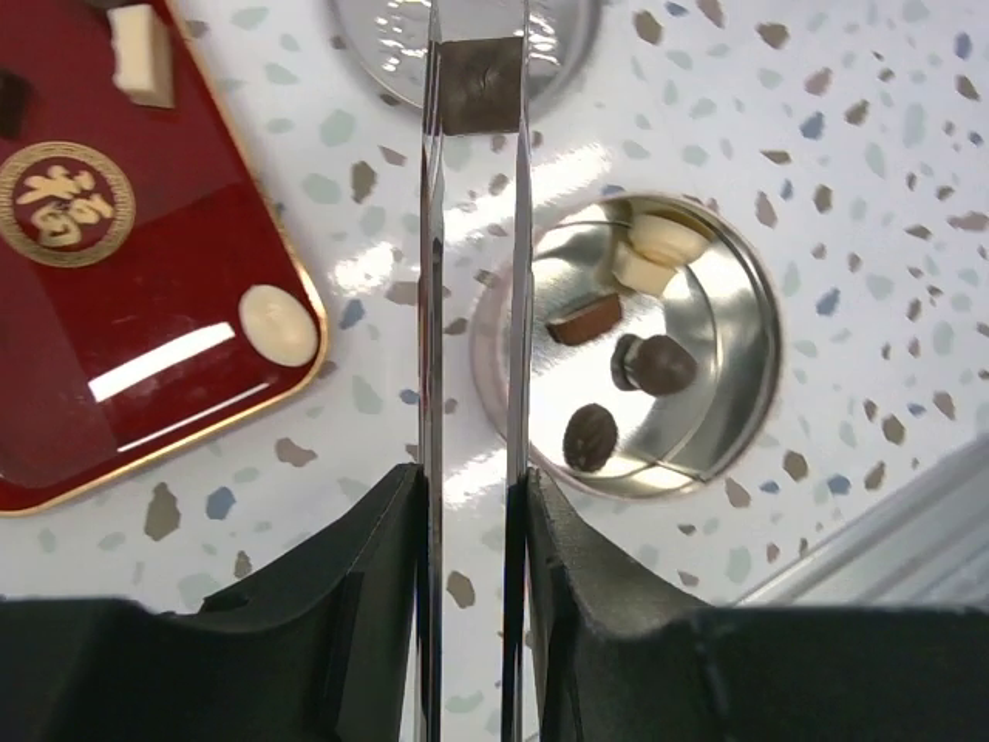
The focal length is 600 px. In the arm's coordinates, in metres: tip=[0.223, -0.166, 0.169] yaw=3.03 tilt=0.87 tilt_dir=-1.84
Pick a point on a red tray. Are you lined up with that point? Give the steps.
Red tray: at (129, 362)
Where the gripper would land if lowered straight down: (425, 427)
Gap right in the image: about -0.134 m
Gap up in the image: about 0.031 m
Image right, in the arm's axes = (cos(yaw), sin(yaw)) = (cos(3.03), sin(3.03)) = (-0.994, 0.111)
Image up, in the arm's axes = (-sin(yaw), cos(yaw)) = (-0.111, -0.994)
Move = gap right * image right + gap up * image up = -0.134 * (-0.994, 0.111) + 0.031 * (-0.111, -0.994) = (0.130, -0.046) m
New position = tip + move = (0.223, -0.166) + (0.130, -0.046) = (0.353, -0.212) m
Length of the move = sqrt(0.130^2 + (-0.046)^2) = 0.138 m
Lined up (within 0.02 m)? 0.138 >= 0.02, so no
